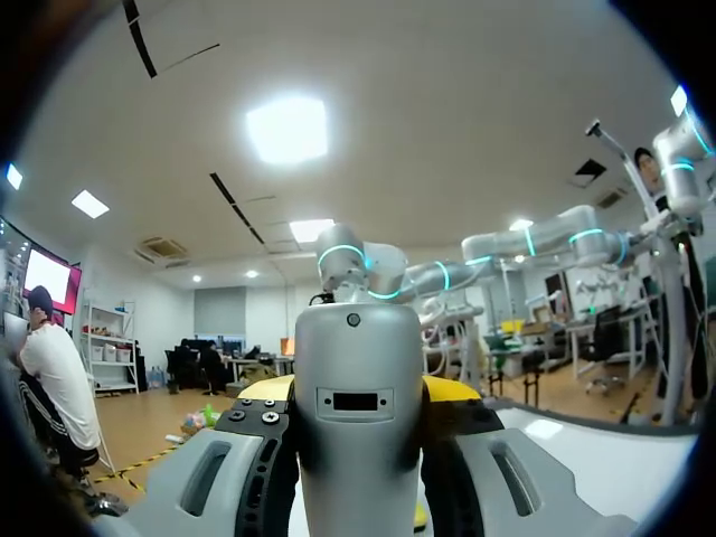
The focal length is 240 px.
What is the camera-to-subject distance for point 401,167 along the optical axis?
2211mm

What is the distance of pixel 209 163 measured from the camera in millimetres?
1691

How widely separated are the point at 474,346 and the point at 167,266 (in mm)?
5224

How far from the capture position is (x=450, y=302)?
2275mm

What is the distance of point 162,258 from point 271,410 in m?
4.973

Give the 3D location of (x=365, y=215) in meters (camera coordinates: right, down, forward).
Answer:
(0.020, -0.821, 3.090)

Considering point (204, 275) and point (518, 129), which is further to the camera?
point (204, 275)

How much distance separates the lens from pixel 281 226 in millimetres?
3094

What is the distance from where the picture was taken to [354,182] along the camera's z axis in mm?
2409

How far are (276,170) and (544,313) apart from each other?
14.820ft

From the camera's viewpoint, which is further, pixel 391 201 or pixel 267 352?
pixel 267 352

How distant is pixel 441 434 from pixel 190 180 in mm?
2722

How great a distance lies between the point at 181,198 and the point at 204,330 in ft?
12.072

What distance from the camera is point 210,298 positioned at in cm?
475.2

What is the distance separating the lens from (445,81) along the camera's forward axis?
1202 millimetres

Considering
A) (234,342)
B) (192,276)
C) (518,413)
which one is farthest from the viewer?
(234,342)

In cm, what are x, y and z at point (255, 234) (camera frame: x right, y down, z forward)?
(-158.5, -62.5, 318.5)

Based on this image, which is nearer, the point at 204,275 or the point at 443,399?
the point at 443,399

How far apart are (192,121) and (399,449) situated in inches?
85.85

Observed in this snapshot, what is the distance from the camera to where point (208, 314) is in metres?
4.641

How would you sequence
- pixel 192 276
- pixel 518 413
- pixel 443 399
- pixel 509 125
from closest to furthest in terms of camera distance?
pixel 443 399 < pixel 518 413 < pixel 509 125 < pixel 192 276

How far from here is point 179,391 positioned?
3.210 meters

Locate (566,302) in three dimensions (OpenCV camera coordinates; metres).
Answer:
(4.487, 0.568, 3.796)
